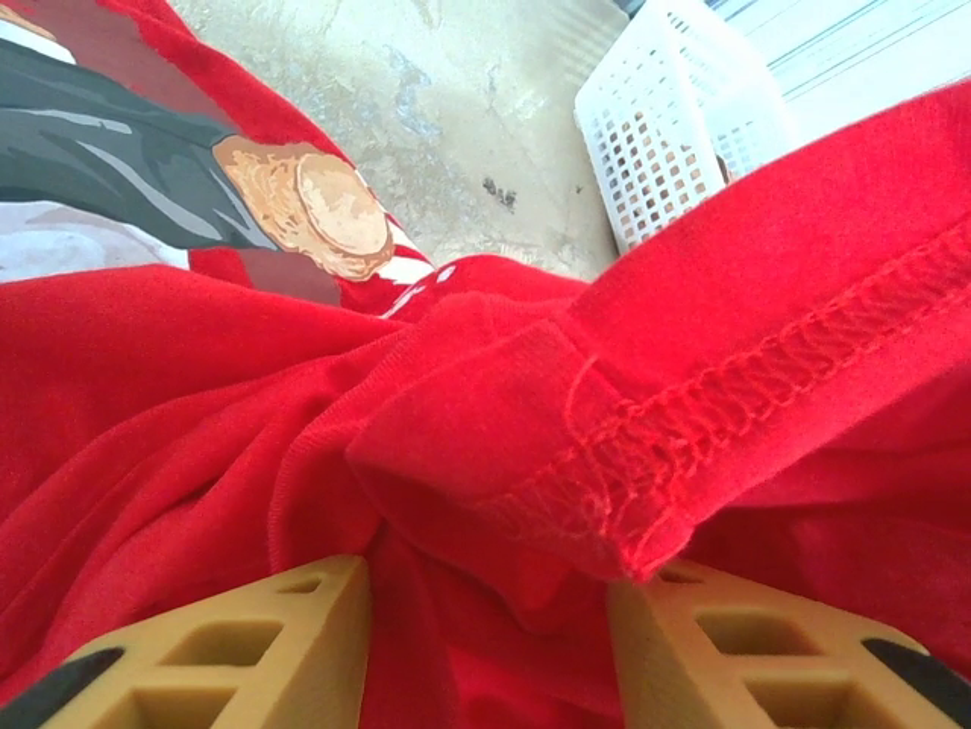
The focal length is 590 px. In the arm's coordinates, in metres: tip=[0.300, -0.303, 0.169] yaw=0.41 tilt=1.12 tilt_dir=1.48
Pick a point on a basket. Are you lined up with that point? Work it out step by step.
Basket: at (678, 113)
Where the gripper would land if lowered vertically: (483, 576)
Gap right in the image ≈ 0.222 m
Gap up in the image ≈ 0.316 m
Image right, in the arm's axes = (cos(yaw), sin(yaw)) = (cos(0.41), sin(0.41)) = (0.917, 0.399)
Image up, in the arm's axes = (-sin(yaw), cos(yaw)) = (-0.399, 0.917)
Move = gap right * image right + gap up * image up = 0.222 * (0.917, 0.399) + 0.316 * (-0.399, 0.917) = (0.077, 0.378) m
Goal = tip + move = (0.300, -0.303) + (0.077, 0.378) = (0.377, 0.075) m
Distance to move = sqrt(0.077^2 + 0.378^2) = 0.386 m
Lined up (within 0.02 m)? 0.386 >= 0.02, so no
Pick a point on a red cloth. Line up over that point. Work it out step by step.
Red cloth: at (524, 439)
Where the gripper would land if lowered vertically: (483, 576)
Gap right in the image ≈ -0.025 m, after correcting for the viewing angle (in raw pixels, the point is right of the landing spot)
Gap up in the image ≈ 0.011 m
Image right, in the arm's axes = (cos(yaw), sin(yaw)) = (cos(0.41), sin(0.41)) = (0.917, 0.399)
Image up, in the arm's axes = (-sin(yaw), cos(yaw)) = (-0.399, 0.917)
Move = gap right * image right + gap up * image up = -0.025 * (0.917, 0.399) + 0.011 * (-0.399, 0.917) = (-0.027, 0.000) m
Goal = tip + move = (0.300, -0.303) + (-0.027, 0.000) = (0.273, -0.303) m
Distance to move = sqrt((-0.027)^2 + 0.000^2) = 0.027 m
Lined up already (within 0.02 m)? 0.027 >= 0.02, so no
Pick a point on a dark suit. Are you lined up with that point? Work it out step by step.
Dark suit: at (85, 145)
Where the gripper would land if lowered vertically: (483, 576)
Gap right in the image ≈ -0.065 m
Gap up in the image ≈ 0.123 m
Image right, in the arm's axes = (cos(yaw), sin(yaw)) = (cos(0.41), sin(0.41)) = (0.917, 0.399)
Image up, in the arm's axes = (-sin(yaw), cos(yaw)) = (-0.399, 0.917)
Move = gap right * image right + gap up * image up = -0.065 * (0.917, 0.399) + 0.123 * (-0.399, 0.917) = (-0.109, 0.087) m
Goal = tip + move = (0.300, -0.303) + (-0.109, 0.087) = (0.191, -0.216) m
Distance to move = sqrt((-0.109)^2 + 0.087^2) = 0.139 m
Lined up (within 0.02 m)? 0.139 >= 0.02, so no
